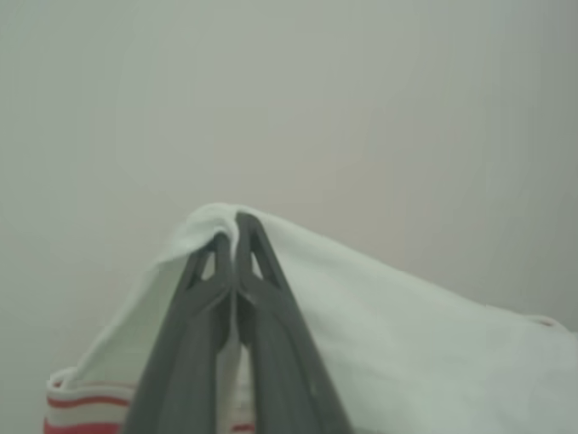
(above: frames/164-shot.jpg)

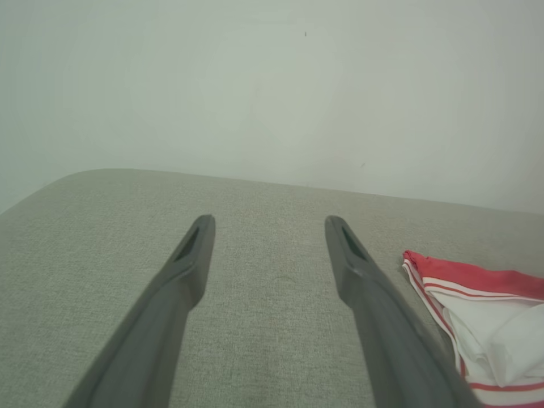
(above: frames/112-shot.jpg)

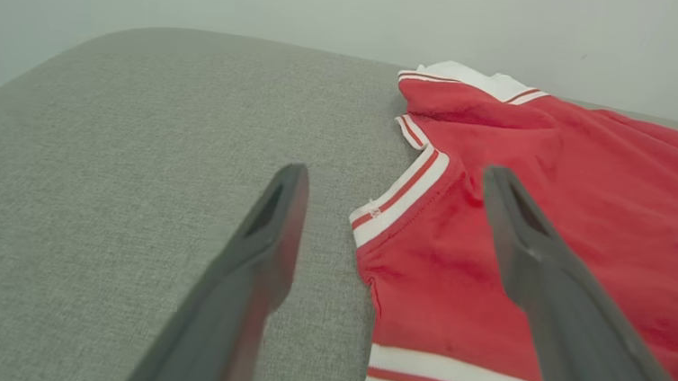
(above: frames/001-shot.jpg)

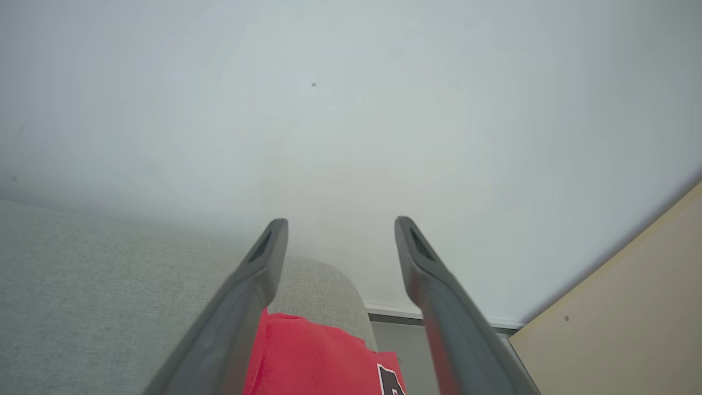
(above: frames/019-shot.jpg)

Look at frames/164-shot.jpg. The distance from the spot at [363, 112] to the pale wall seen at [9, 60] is 323 mm.
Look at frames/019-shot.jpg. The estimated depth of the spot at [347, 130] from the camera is 428 mm.
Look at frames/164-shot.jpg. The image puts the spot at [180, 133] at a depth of 328 mm.
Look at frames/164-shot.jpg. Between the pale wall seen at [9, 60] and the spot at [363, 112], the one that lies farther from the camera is the spot at [363, 112].
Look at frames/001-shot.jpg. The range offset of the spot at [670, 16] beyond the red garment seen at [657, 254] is 292 mm.
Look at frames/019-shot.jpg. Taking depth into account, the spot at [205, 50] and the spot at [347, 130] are 216 mm apart.
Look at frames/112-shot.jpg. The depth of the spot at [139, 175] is 458 mm.
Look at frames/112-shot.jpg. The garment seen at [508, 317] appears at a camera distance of 238 mm.
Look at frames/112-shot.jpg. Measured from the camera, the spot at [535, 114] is 624 mm away.
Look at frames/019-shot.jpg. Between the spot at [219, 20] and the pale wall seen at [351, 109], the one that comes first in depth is the spot at [219, 20].
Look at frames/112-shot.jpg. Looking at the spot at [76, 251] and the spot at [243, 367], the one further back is the spot at [76, 251].
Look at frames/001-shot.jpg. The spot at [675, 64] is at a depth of 568 mm.
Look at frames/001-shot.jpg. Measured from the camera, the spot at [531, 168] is 276 mm away.
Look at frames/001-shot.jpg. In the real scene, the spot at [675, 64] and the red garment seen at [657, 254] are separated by 492 mm, point to point.
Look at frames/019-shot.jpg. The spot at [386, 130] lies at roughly 436 mm from the camera.
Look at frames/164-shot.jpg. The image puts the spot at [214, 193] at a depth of 349 mm.
